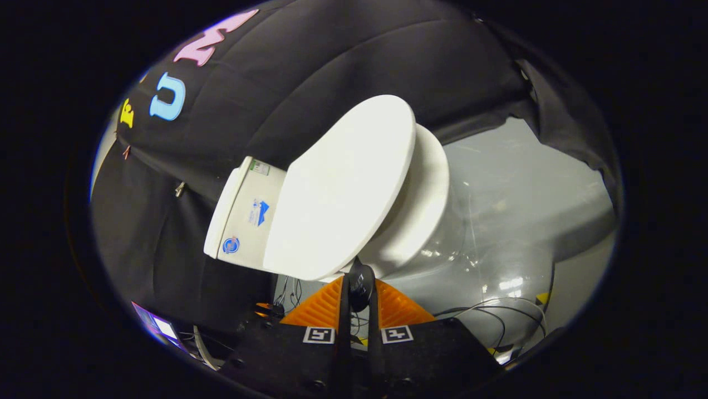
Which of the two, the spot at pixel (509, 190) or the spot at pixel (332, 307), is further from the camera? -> The spot at pixel (509, 190) is further.
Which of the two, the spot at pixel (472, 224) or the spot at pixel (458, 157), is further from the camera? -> The spot at pixel (458, 157) is further.
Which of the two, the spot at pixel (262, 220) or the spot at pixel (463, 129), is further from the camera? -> The spot at pixel (463, 129) is further.
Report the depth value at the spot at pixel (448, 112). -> I'd say 506 millimetres.
